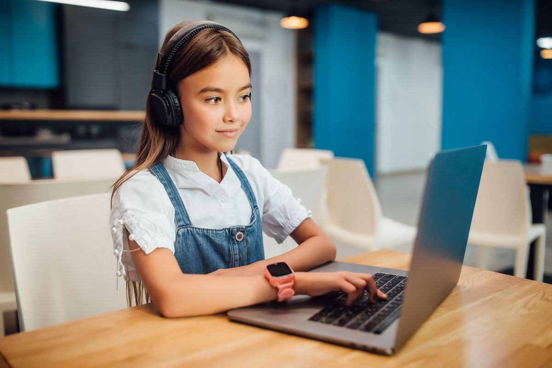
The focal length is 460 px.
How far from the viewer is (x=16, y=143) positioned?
17.7 ft

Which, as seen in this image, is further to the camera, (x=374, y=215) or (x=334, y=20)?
(x=334, y=20)

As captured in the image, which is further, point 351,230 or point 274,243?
point 351,230

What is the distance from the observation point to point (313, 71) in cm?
820

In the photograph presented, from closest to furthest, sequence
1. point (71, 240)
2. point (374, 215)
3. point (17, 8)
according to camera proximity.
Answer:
point (71, 240), point (374, 215), point (17, 8)

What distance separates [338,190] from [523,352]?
1.88 m

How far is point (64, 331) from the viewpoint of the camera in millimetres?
692

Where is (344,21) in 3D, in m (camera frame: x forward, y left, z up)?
(7.66, -1.14, 2.71)

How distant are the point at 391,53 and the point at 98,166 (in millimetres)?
7966

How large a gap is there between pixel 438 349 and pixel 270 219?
2.09ft

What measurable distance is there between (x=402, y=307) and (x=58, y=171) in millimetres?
2841

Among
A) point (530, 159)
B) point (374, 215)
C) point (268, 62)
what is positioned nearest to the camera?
point (374, 215)

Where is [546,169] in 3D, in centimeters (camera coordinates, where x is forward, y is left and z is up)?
(286, -168, 9)

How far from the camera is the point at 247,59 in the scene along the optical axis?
106 cm

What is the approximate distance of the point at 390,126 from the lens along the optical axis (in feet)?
32.4

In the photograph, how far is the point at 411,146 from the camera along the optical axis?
10500 millimetres

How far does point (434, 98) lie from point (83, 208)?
1092 cm

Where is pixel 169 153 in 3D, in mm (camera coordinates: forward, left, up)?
(1054, 245, 70)

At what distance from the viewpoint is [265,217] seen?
1.20 metres

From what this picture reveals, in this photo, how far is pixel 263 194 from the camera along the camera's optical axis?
1189 millimetres

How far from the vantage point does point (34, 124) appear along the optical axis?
5789 mm

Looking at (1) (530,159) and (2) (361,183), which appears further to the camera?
(1) (530,159)

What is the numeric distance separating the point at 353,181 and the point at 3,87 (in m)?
5.14
